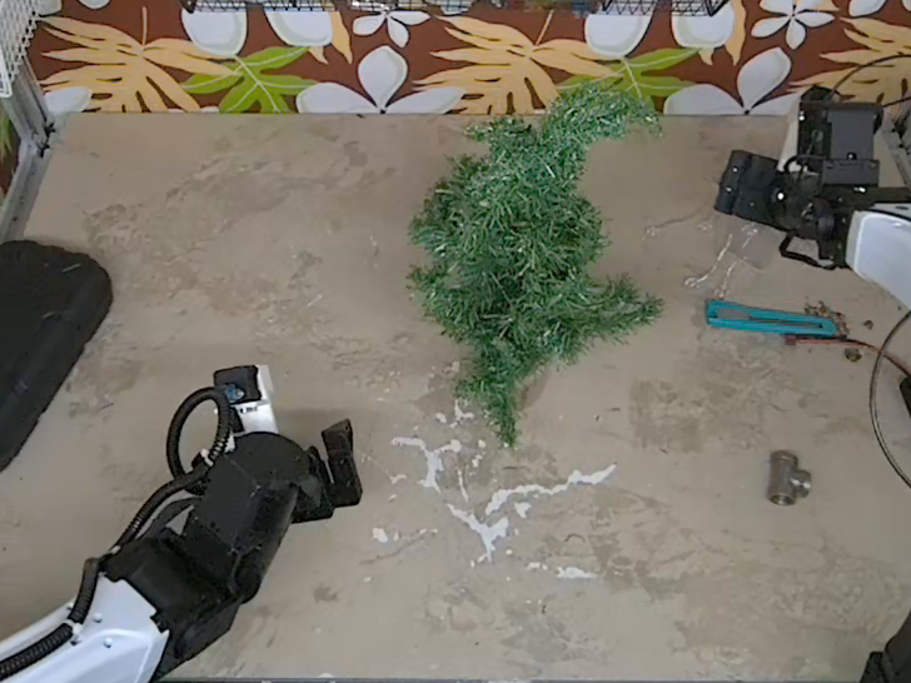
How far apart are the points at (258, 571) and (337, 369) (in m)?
0.33
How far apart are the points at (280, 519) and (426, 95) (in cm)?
70.4
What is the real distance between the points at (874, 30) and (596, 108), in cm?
66.3
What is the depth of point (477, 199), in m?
0.69
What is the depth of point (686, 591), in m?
0.86
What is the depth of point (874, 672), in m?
0.69
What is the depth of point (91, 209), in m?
1.15
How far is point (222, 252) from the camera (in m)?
1.11
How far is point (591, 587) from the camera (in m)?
0.86
